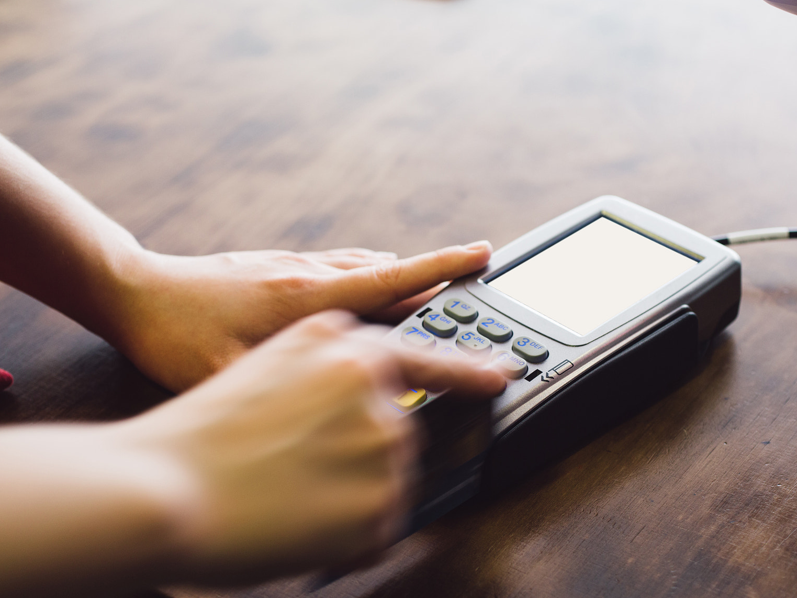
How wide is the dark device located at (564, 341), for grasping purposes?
About 7.7cm

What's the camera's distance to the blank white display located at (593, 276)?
About 44.5cm

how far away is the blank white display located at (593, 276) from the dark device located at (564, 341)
About 4.3cm

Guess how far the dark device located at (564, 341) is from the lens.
About 41.4cm

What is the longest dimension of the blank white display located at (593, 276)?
About 8.2cm

